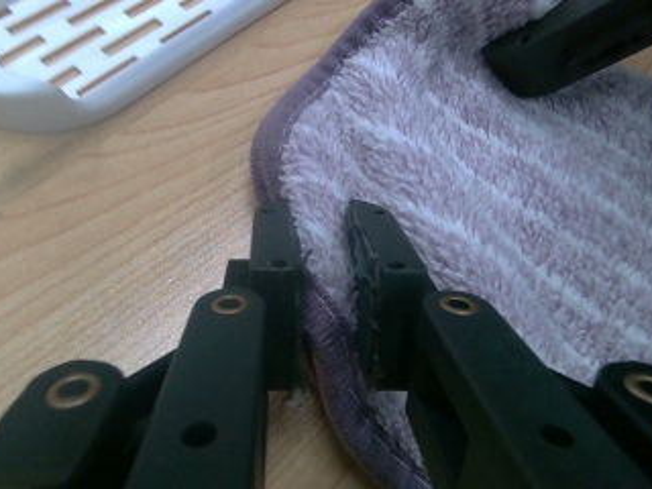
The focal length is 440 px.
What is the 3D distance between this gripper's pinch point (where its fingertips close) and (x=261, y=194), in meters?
0.024

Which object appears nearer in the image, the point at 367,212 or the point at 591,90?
the point at 367,212

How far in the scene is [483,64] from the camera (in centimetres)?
12.8

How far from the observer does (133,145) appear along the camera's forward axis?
124mm

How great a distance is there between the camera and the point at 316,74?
11.1cm

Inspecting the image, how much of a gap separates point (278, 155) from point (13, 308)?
7.3 cm

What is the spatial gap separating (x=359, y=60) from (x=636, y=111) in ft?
0.272

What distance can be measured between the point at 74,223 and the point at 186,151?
1.43 inches

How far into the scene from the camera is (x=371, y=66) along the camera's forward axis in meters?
0.113

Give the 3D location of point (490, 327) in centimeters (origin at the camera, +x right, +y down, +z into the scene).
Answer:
(2.4, 1.2, 6.6)

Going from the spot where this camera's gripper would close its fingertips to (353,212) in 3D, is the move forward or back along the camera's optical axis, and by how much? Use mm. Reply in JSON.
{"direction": "back", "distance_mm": 19}

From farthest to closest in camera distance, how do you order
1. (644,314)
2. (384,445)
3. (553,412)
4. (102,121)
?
(102,121) > (644,314) > (384,445) > (553,412)

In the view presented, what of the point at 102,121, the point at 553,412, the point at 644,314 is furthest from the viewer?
the point at 102,121

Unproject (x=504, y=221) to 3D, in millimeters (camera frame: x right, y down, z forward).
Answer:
(41, -5, 105)

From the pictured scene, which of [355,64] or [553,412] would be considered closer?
[553,412]

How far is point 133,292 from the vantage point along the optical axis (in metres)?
0.106

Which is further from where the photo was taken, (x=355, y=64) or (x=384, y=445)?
(x=355, y=64)

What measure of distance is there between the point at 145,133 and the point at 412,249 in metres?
0.088

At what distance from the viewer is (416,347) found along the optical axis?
74 millimetres

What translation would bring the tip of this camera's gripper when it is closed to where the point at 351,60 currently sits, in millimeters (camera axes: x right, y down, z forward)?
(5, -49, 1)

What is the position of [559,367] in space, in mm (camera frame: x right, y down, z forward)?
(48, 25, 94)

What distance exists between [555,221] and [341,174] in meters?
0.052

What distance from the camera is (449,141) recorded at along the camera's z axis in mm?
112

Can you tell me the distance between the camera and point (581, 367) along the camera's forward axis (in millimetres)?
95

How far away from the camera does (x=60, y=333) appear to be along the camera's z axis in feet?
0.325

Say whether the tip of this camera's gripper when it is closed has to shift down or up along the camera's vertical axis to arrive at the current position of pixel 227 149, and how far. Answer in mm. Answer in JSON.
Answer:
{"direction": "up", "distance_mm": 30}
